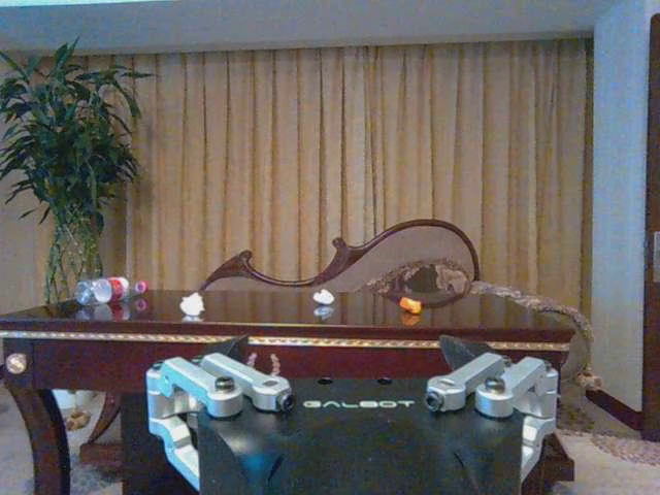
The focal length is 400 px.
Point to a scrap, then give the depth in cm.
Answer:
[193, 303], 87.6 cm

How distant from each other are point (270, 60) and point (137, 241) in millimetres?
1673

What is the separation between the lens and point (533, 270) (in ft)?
9.098

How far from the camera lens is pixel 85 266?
2412mm

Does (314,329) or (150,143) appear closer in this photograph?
(314,329)

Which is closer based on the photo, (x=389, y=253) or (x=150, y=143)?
(x=389, y=253)

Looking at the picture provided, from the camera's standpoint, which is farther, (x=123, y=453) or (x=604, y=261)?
(x=604, y=261)

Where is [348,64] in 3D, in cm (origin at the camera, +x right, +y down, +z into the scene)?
(15.7, -132.6, 286.4)

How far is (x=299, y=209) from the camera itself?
115.59 inches

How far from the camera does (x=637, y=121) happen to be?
78.57 inches

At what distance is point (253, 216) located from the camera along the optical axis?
2.962m

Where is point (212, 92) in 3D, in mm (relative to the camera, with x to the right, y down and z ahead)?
(-834, -1169, 2967)

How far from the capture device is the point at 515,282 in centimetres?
284.5

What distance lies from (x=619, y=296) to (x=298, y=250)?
6.442 feet

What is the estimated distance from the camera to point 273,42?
2742mm

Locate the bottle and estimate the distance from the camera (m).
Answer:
[104, 290], 1.011 m

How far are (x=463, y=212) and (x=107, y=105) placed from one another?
245.7 cm

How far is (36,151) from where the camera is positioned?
2.229m

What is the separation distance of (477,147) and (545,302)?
5.449 ft
